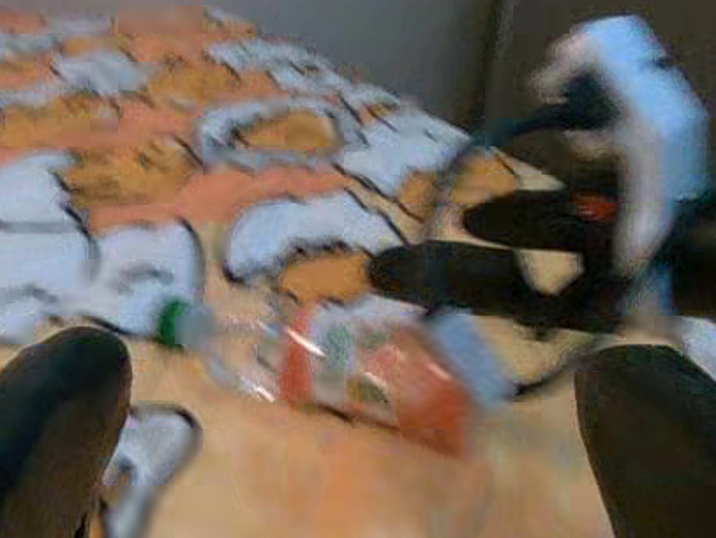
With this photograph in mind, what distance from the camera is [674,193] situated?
246 mm

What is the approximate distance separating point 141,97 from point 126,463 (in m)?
0.547

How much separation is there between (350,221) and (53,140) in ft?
1.038

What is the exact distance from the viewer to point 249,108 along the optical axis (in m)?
0.750

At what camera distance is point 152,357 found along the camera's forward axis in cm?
38.3

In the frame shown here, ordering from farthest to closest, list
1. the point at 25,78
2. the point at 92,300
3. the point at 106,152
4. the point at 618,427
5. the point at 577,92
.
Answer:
the point at 25,78 > the point at 106,152 > the point at 92,300 > the point at 577,92 > the point at 618,427

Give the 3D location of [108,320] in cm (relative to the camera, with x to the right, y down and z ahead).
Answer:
(-14.5, 3.0, 40.7)

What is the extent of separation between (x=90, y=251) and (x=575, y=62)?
35.2cm

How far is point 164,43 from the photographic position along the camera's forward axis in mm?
967

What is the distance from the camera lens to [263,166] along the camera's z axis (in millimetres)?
617

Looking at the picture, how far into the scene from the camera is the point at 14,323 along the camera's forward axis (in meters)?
0.408

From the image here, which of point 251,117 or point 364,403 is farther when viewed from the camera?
point 251,117

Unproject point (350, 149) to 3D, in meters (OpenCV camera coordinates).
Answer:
(-0.009, -0.110, 0.670)

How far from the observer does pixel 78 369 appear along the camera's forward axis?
0.083 metres

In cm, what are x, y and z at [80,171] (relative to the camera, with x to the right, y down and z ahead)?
(-23.7, -8.2, 59.7)

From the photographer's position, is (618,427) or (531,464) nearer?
(618,427)

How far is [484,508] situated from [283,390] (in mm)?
110

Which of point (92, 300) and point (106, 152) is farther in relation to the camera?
point (106, 152)

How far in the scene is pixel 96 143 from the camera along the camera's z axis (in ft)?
2.153

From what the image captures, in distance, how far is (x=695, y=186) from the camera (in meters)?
0.250

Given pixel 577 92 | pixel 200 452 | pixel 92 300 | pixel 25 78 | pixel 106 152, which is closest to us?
pixel 577 92

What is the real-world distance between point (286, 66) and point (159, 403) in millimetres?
618

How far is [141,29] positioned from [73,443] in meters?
1.070
